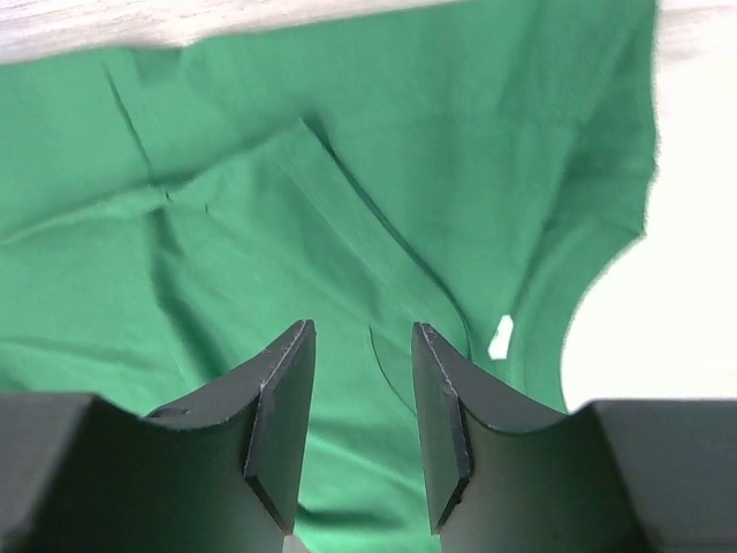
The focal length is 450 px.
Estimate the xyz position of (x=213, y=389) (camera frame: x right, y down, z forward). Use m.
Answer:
(-0.030, 0.022, 0.086)

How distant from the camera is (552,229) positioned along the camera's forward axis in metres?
0.230

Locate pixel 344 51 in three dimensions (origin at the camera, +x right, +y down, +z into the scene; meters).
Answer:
(-0.013, -0.118, 0.236)

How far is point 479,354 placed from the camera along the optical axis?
0.865 ft

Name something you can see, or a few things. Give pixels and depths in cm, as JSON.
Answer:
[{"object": "green cloth", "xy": [347, 173], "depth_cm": 25.6}]

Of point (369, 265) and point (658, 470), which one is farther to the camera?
point (369, 265)

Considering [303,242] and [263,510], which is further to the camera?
[303,242]

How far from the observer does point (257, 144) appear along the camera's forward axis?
26.7 cm

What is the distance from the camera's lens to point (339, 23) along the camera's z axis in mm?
232

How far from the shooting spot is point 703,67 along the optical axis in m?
0.194

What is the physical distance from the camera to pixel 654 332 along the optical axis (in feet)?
0.767

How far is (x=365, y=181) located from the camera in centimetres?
25.4

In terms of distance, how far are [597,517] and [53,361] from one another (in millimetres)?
455

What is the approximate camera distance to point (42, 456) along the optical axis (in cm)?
3.2

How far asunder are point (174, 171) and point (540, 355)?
253mm

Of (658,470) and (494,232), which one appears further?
(494,232)

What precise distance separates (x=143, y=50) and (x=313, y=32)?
113 mm

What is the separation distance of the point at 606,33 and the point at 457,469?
209 millimetres
